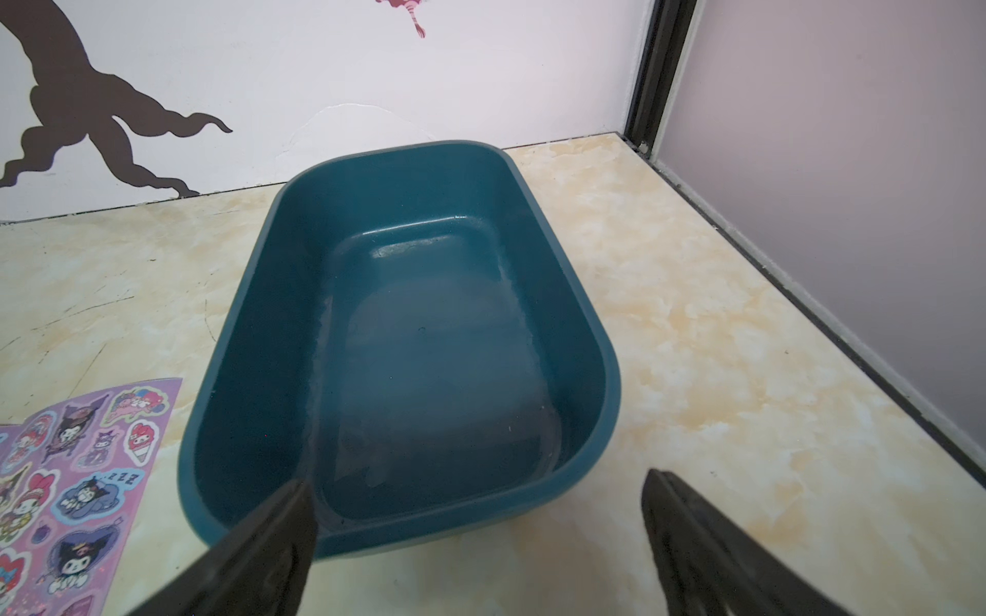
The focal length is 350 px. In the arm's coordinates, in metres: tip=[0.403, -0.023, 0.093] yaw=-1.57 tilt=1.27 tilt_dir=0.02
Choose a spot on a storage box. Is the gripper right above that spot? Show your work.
Storage box: at (256, 330)
Spot straight below the gripper: (485, 507)
Gap right in the picture ≈ -0.114 m
Gap up in the picture ≈ 0.078 m
Picture right, in the arm's axes = (cos(yaw), sin(yaw)) = (cos(-1.57), sin(-1.57)) = (0.001, -1.000)
Picture up, in the arm's axes = (-sin(yaw), cos(yaw)) = (1.000, 0.001)
Move = gap right × picture right + gap up × picture up = -0.114 × (0.001, -1.000) + 0.078 × (1.000, 0.001) = (0.078, 0.114) m
Target = tip + move = (0.403, -0.023) + (0.078, 0.114) = (0.481, 0.091) m
Distance to move = √(0.078² + 0.114²) = 0.138 m
Lined up (within 0.02 m)? 0.138 ≥ 0.02, so no
